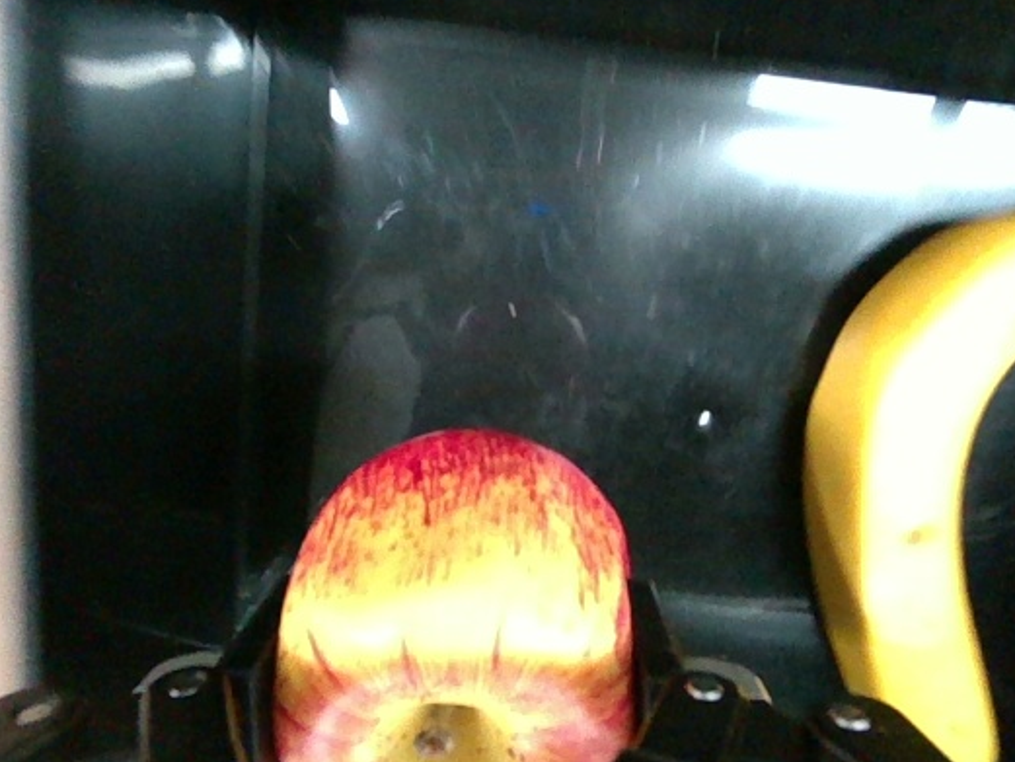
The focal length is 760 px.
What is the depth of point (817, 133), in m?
0.218
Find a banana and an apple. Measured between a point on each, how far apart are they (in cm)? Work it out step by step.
Banana: at (920, 361), depth: about 19.6 cm
Apple: at (456, 630), depth: about 11.8 cm
Difference in the image plane: about 12.2 cm
Depth difference = 19.6 - 11.8 = 7.8 cm
Total distance = sqrt(difference in the image plane^2 + depth difference^2) = sqrt(12.2^2 + 7.8^2) = 14.5 cm
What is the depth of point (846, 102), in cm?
21.6
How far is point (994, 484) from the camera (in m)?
0.239
